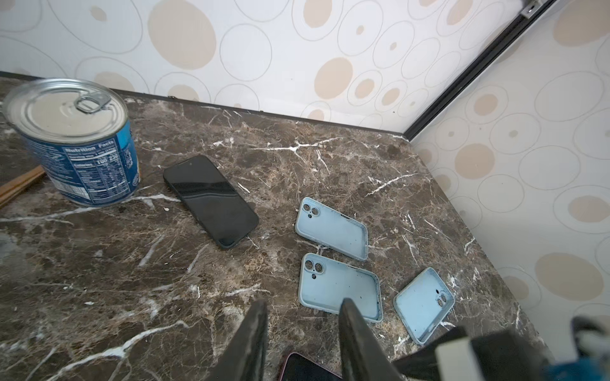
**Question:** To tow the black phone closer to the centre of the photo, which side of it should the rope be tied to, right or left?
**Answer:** right

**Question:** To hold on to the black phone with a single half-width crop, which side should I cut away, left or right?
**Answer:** right

